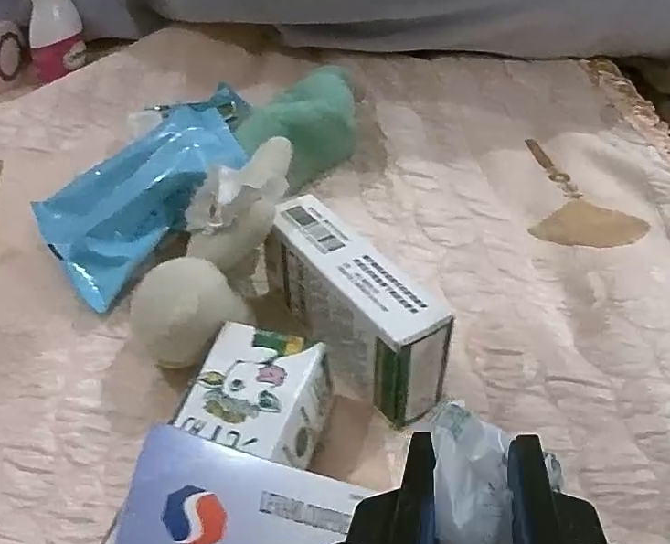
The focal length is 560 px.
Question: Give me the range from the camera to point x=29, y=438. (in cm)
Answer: 22.9 centimeters

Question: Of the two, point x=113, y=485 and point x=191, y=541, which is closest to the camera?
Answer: point x=191, y=541

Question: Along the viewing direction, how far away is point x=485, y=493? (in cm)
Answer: 10.7 centimeters

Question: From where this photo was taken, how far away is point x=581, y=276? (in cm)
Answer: 27.7 centimeters

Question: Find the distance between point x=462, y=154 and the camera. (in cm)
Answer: 34.9 centimeters

